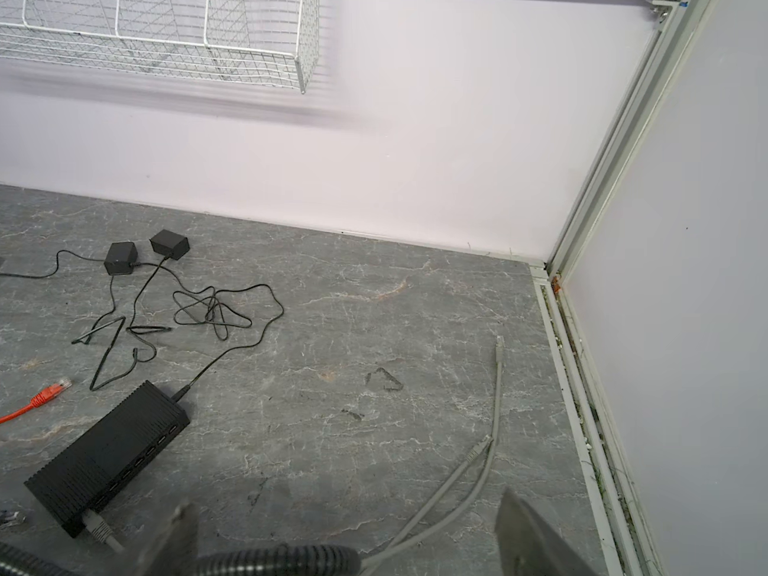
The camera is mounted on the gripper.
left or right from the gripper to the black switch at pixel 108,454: left
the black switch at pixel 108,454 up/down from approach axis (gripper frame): down: 23.3 centimeters
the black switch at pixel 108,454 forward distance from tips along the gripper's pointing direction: 23.6 centimeters
